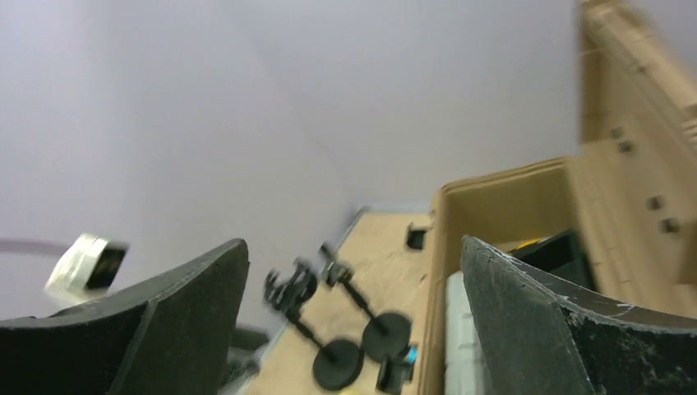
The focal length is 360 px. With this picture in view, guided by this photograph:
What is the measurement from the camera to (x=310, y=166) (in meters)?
0.982

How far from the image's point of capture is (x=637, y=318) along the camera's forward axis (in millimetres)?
71

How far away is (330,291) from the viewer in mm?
876

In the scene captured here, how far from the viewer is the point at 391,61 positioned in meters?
0.703

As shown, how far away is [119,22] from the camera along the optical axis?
0.641 m

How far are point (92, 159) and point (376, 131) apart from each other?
0.572 m

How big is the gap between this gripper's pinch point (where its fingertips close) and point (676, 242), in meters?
0.315

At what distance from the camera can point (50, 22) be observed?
568mm

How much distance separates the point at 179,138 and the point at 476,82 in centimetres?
59.1

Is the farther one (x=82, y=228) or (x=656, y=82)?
(x=82, y=228)

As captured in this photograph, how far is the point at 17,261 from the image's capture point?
54.7cm

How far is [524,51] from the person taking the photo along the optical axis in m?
0.568

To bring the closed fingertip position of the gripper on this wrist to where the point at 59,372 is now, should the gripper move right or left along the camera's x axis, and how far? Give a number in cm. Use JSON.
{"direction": "left", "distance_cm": 4.1}

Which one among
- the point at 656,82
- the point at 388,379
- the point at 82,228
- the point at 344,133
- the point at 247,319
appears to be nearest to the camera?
the point at 656,82

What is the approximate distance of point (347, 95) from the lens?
0.826 metres

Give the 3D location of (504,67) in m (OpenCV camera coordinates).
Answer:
(0.253, -0.228, 0.602)

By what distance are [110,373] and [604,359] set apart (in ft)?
0.303

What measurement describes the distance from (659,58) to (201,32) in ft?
2.566

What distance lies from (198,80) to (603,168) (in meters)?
0.759

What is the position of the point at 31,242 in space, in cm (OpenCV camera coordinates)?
(-51.3, 6.3, 55.9)

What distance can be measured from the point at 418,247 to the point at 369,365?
0.796 feet

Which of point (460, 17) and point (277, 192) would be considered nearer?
point (460, 17)

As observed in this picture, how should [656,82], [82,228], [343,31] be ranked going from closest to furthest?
1. [656,82]
2. [82,228]
3. [343,31]

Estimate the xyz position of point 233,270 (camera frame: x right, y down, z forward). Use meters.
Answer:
(-0.044, 0.024, 0.128)

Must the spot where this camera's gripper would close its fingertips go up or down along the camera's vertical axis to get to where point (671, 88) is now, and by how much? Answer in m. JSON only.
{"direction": "up", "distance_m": 0.108}

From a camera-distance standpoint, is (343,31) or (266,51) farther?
(266,51)

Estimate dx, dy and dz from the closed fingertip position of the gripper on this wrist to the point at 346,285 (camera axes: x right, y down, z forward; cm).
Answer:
(-1.3, 11.0, 43.6)
